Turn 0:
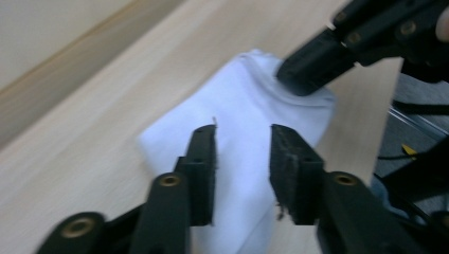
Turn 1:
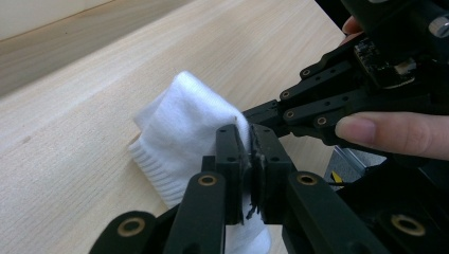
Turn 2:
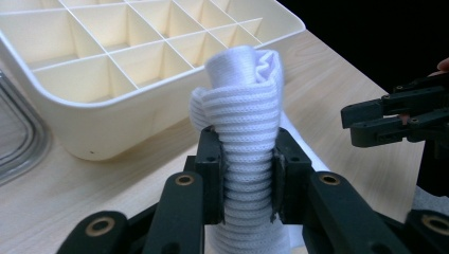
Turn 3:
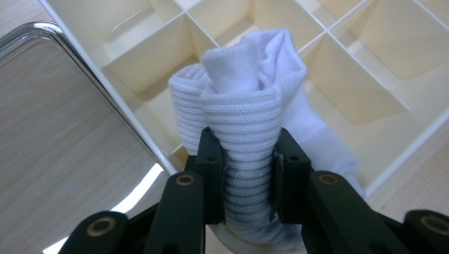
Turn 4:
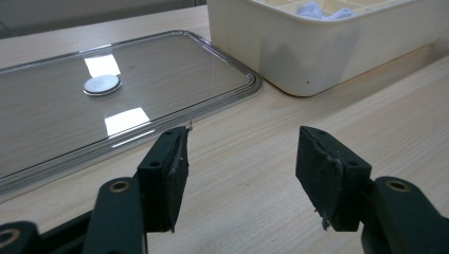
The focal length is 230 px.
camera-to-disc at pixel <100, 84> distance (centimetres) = 24
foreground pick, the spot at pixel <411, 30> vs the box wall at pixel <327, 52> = box wall at pixel <327, 52>
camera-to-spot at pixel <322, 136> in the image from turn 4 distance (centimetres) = 9
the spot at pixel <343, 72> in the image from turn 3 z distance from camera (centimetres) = 15
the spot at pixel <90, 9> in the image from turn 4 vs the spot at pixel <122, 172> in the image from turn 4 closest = spot at pixel <122, 172> in the image from turn 4
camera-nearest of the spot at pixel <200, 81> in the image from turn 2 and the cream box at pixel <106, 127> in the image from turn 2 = cream box at pixel <106, 127> in the image from turn 2
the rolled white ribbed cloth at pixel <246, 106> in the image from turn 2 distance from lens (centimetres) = 8
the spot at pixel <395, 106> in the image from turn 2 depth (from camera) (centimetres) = 23
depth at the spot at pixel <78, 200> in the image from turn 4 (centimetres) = 15
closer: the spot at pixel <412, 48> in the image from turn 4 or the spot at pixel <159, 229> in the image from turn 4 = spot at pixel <159, 229> in the image from turn 4
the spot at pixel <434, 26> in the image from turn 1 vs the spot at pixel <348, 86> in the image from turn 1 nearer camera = spot at pixel <434, 26> in the image from turn 1
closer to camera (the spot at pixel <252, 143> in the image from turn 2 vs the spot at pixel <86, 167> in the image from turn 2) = spot at pixel <252, 143> in the image from turn 2
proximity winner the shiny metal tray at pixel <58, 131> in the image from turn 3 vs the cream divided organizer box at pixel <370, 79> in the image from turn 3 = cream divided organizer box
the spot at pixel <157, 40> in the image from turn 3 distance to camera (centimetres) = 14
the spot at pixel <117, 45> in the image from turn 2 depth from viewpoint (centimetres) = 25
